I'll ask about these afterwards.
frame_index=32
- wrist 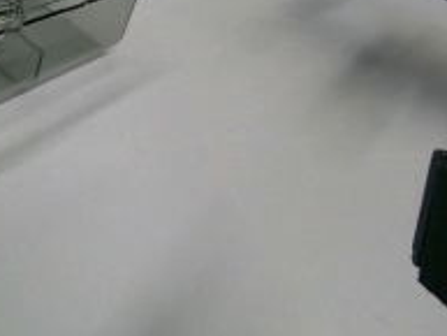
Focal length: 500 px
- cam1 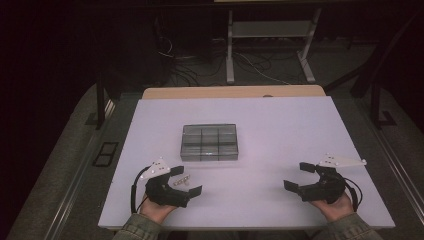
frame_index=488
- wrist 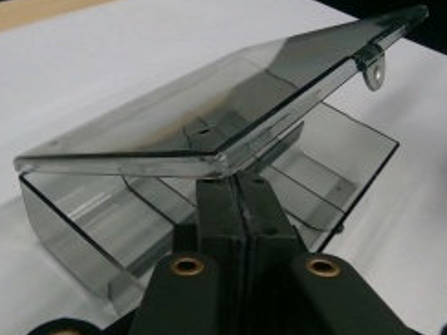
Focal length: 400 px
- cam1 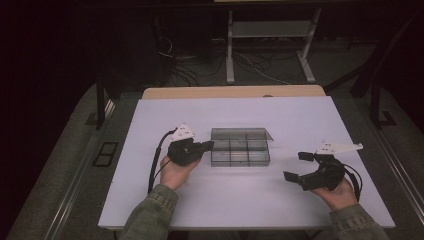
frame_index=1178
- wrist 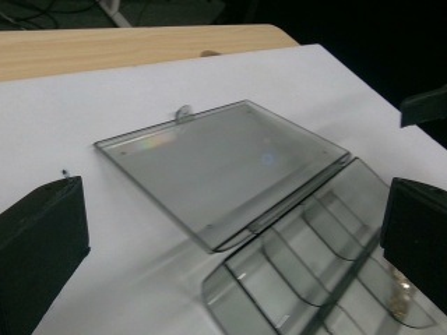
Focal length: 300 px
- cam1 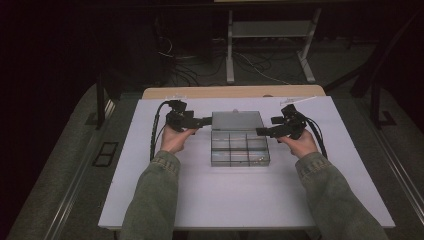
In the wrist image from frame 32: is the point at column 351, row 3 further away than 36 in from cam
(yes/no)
no
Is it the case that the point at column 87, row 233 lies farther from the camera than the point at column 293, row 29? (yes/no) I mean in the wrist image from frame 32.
no
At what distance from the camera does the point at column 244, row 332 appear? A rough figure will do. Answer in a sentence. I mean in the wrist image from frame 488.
I'd say 3 in.
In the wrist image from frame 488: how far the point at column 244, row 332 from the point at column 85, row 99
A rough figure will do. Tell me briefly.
Around 10 in, point to point.
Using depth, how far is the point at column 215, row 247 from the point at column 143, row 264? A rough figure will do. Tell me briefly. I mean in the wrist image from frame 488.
Best guess: 5 in.
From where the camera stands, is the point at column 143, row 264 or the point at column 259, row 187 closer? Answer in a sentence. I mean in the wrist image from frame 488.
The point at column 259, row 187 is nearer the lens.
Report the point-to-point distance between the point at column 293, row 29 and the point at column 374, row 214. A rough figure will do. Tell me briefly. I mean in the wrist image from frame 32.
Just about 6 in.
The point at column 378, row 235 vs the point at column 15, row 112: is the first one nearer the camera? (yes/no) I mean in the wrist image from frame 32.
no
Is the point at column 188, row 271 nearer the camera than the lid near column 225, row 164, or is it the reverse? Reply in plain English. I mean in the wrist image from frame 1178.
The point at column 188, row 271, by the look of it.
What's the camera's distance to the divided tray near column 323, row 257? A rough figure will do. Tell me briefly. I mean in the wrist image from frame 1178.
Looks like 10 in.
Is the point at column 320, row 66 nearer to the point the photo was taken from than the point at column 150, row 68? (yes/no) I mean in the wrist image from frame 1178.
no
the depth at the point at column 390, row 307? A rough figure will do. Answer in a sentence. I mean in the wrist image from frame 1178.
It's about 10 in away.
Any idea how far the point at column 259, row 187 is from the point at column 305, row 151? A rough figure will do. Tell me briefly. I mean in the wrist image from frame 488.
Estimated: 8 in.
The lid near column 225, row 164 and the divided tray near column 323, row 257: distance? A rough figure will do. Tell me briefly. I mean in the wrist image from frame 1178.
About 4 in apart.
